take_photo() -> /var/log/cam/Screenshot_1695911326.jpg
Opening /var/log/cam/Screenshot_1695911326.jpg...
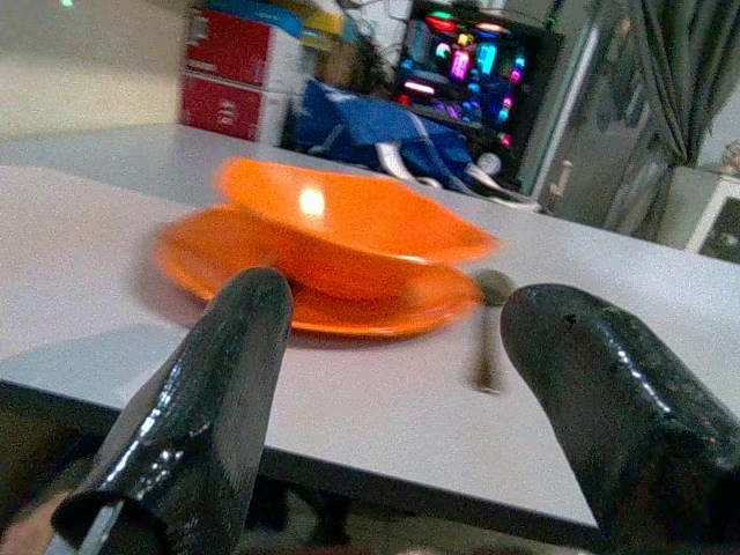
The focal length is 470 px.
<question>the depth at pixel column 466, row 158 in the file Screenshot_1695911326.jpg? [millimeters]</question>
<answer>Looks like 1030 mm.</answer>
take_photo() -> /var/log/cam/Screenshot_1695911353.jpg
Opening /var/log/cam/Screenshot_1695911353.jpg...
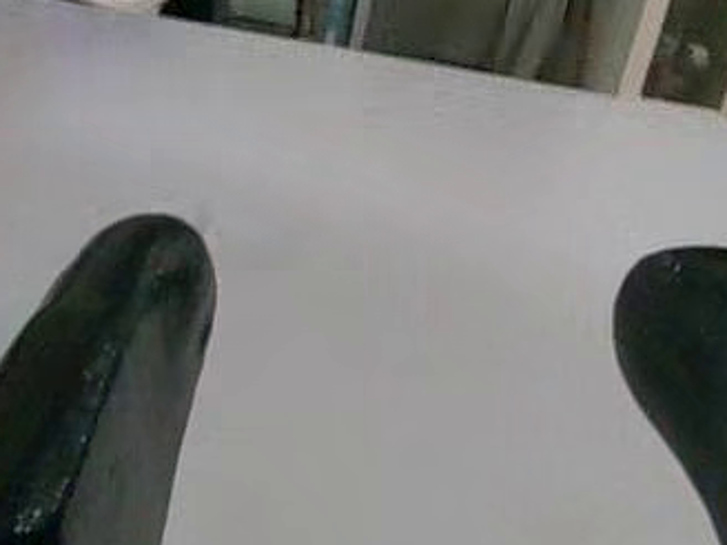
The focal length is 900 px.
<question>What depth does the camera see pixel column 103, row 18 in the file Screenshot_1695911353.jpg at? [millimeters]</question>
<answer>I'd estimate 719 mm.</answer>
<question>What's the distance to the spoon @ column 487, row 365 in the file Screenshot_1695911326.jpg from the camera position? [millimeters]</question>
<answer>Depth: 287 mm.</answer>
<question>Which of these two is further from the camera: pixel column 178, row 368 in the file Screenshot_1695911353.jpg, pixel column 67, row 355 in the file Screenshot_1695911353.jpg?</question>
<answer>Pixel column 178, row 368 in the file Screenshot_1695911353.jpg is further away.</answer>
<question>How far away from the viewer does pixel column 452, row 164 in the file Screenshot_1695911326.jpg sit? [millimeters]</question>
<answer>I'd say 1021 mm.</answer>
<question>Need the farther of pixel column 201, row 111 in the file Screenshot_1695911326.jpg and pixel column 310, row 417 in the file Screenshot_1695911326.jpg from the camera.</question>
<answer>Looks like pixel column 201, row 111 in the file Screenshot_1695911326.jpg.</answer>
